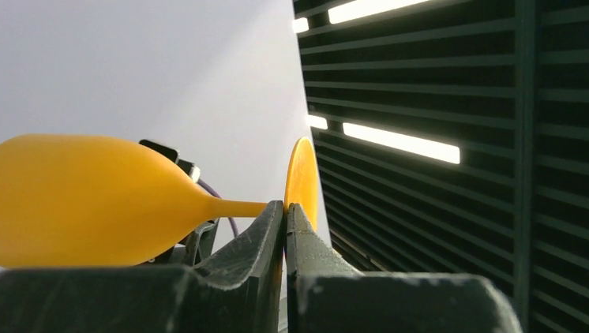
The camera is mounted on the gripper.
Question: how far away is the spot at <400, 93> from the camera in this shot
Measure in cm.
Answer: About 233.3 centimeters.

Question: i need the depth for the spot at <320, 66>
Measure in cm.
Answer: 297.8 centimeters or so.

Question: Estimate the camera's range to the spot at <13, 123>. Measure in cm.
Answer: That's 60.7 centimeters.

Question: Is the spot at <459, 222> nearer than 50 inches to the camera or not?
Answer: Nope

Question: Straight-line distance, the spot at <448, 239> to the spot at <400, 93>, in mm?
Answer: 1079 millimeters

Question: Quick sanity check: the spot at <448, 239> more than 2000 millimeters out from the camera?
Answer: Yep

